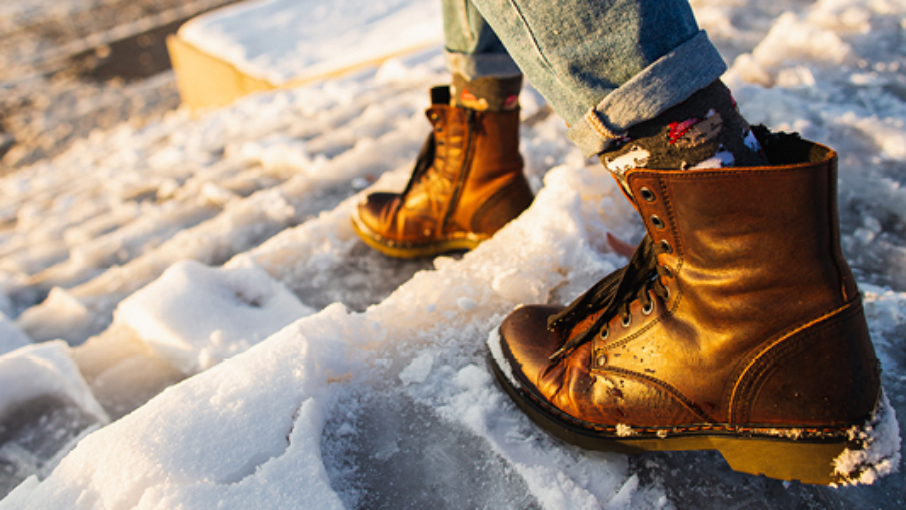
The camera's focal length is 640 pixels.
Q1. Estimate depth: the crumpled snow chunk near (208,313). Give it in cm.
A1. Estimated at 71.8 cm.

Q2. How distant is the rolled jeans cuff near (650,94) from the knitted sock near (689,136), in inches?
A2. About 1.6 in.

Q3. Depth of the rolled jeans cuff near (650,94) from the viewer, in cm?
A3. I'd say 39.3 cm.

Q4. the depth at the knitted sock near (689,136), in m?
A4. Its depth is about 0.408 m.

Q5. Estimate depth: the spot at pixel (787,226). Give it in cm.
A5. The spot at pixel (787,226) sits about 39.6 cm away.

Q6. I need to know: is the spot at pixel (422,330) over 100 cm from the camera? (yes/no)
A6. No.

